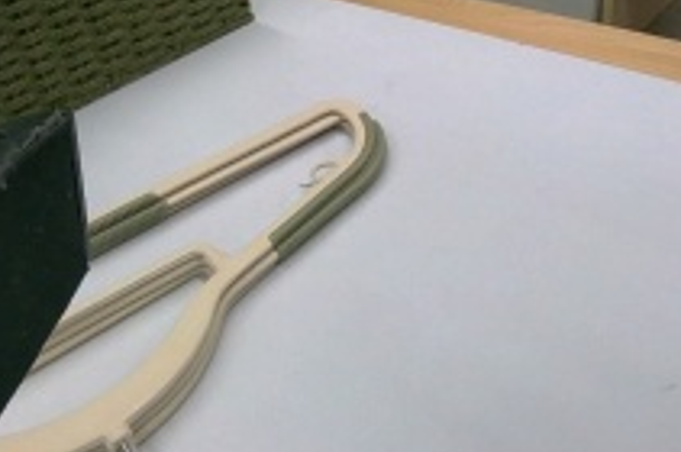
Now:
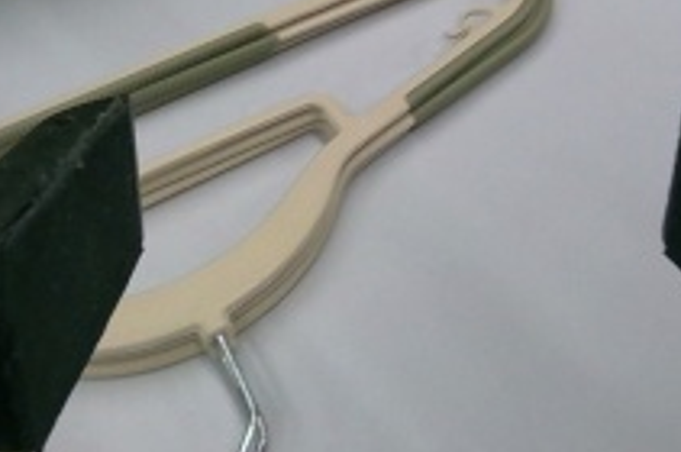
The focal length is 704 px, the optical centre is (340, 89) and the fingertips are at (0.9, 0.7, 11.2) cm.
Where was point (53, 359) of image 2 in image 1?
out of view
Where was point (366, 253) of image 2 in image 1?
[243, 364]
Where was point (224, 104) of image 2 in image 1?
[122, 263]
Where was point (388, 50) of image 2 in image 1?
[256, 203]
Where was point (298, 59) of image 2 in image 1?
[183, 220]
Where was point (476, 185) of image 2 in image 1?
[328, 299]
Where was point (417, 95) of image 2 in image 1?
[279, 234]
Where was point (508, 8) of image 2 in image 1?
[350, 158]
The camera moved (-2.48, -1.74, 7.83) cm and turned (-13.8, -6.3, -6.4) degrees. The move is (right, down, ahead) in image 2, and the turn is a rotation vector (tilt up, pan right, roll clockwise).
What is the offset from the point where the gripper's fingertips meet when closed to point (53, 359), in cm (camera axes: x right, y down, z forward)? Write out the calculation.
In image 1: out of view, so can't triangulate
Depth ≈ 7.5 cm
Right of the camera = (x - centre x) · depth / focal length = (53 - 340) · 7.5 / 704 = -3.1 cm
Down from the camera = (y - centre y) · depth / focal length = (359 - 89) · 7.5 / 704 = 2.9 cm
From the fingertips = (right, down, depth) - fingertips = (-3.1, 2.9, 7.5) - (0.9, 0.7, 11.2) = (-4.0, 2.2, -3.7) cm
Would closing now pinch that exact spot? maybe
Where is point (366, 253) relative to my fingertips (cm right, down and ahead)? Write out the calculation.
In image 1: (243, 364)
Lens distortion: small
Without the rotation = (243, 364) rotated by (13.8, 6.3, 6.4) degrees = (306, 173)
Parallax in y = 173 - 253 = -80 px
Pixels from centre = 173 - 89 = 84 px
Depth = (focal length · move down - pixels from centre · move ahead) / parallax = (704 · (-1.74) - 84 · 7.83) / (-80) = (-1224.96 - 657.72) / (-80) = -1882.68 / (-80) = 23.5 cm
Right of the camera = (x - centre x) · depth / focal length = (366 - 340) · 23.5 / 704 = 0.9 cm
Down from the camera = (y - centre y) · depth / focal length = (253 - 89) · 23.5 / 704 = 5.5 cm
From the fingertips = (right, down, depth) - fingertips = (0.9, 5.5, 23.5) - (0.9, 0.7, 11.2) = (0.0, 4.8, 12.3) cm
Would closing now pinch that exact spot? no
